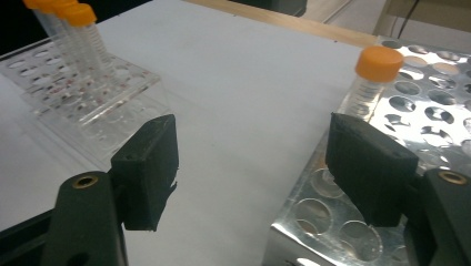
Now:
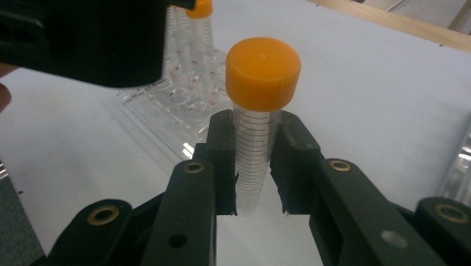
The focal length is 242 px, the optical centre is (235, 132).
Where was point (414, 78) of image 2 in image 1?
[311, 69]
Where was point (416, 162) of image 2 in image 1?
[305, 137]
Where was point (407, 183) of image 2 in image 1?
[296, 155]
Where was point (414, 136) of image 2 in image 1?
[307, 117]
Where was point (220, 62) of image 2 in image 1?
[116, 67]
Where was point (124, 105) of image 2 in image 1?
[38, 120]
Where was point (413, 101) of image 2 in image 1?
[309, 88]
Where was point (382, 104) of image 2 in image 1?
[282, 93]
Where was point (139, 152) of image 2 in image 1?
[49, 161]
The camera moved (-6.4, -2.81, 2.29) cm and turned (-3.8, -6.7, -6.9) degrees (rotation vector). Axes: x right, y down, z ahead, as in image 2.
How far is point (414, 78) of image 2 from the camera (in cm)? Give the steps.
In image 1: (311, 69)
Lens distortion: small
Corrected for the turn = (311, 69) rotated by (3.8, 6.7, 6.9) degrees = (354, 60)
Parallax in x = 354 - 414 = -60 px
Pixels from centre = 354 - 235 = 119 px
Depth = (focal length * move right - pixels from centre * move ahead) / parallax = (242 * (-6.4) - 119 * 2.29) / (-60) = (-1548.8 - 272.51) / (-60) = -1821.31 / (-60) = 30.4 cm
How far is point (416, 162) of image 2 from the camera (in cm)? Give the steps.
In image 1: (305, 137)
Lens distortion: small
Corrected for the turn = (305, 137) rotated by (3.8, 6.7, 6.9) degrees = (337, 131)
Parallax in x = 337 - 416 = -79 px
Pixels from centre = 337 - 235 = 102 px
Depth = (focal length * move right - pixels from centre * move ahead) / parallax = (242 * (-6.4) - 102 * 2.29) / (-79) = (-1548.8 - 233.58) / (-79) = -1782.38 / (-79) = 22.6 cm
